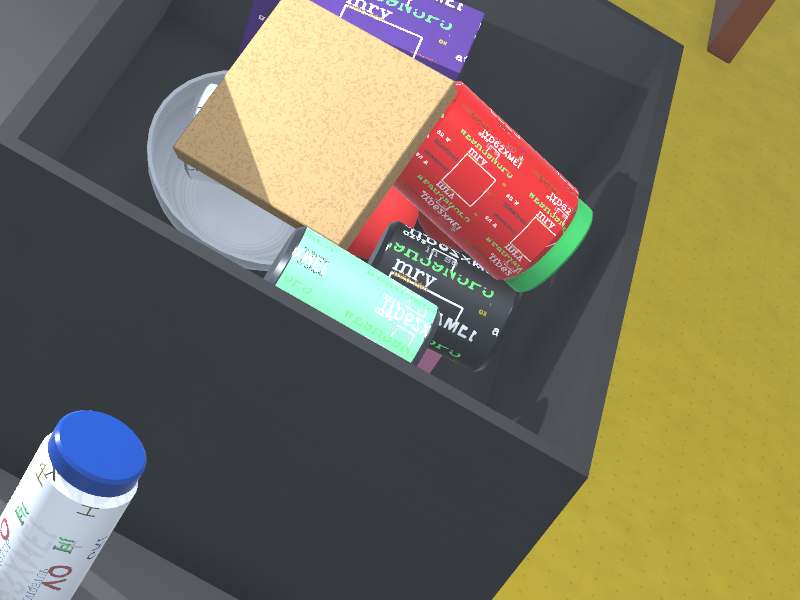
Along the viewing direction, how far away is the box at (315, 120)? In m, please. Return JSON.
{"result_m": 1.42}

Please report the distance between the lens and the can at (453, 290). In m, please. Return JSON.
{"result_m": 1.54}

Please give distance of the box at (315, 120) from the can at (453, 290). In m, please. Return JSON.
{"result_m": 0.19}

